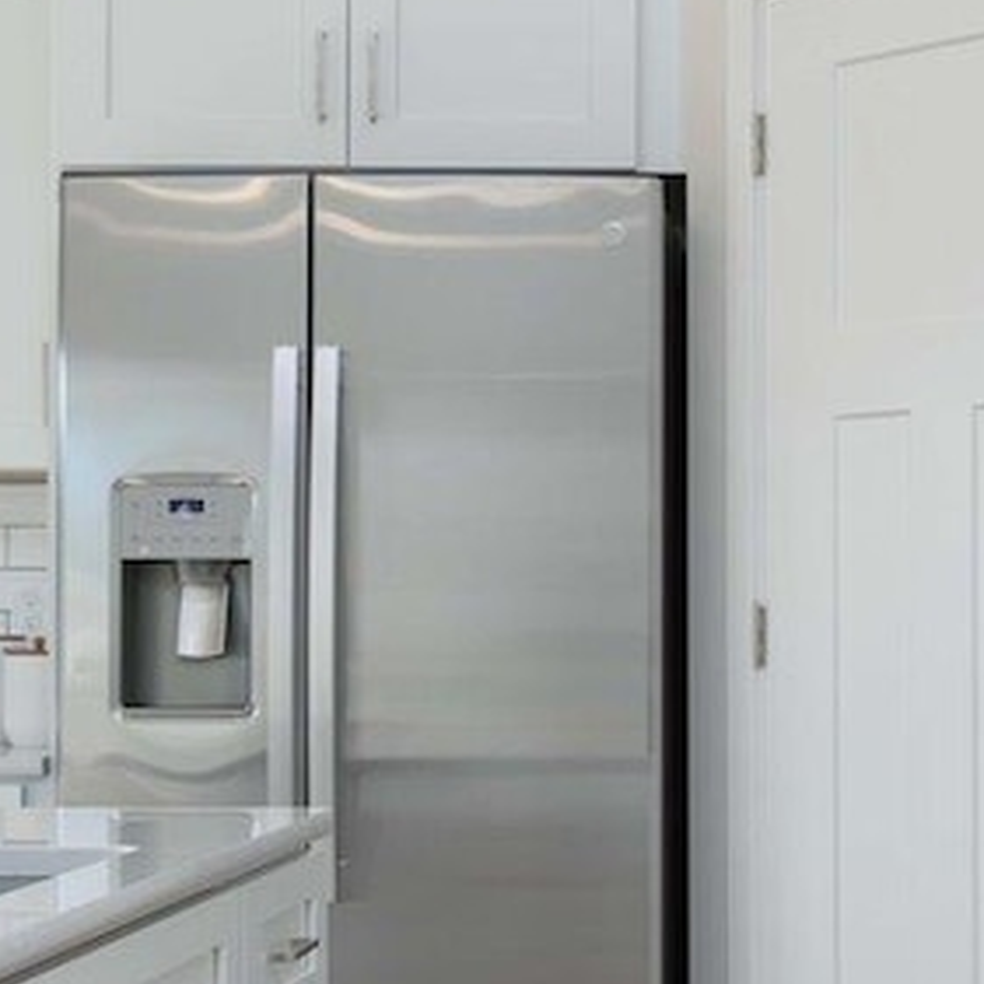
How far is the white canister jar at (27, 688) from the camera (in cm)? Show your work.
Edges: (29, 635), (28, 753)
Physical size ≈ 20.4 cm
Size in the image = √((29 − 28)² + (753 − 635)²) = 118 px
Focal length ≈ 2590 px
Distance from the camera = focal length × physical size / size in the image = 2590 × 20.4 / 118 = 447.8 cm
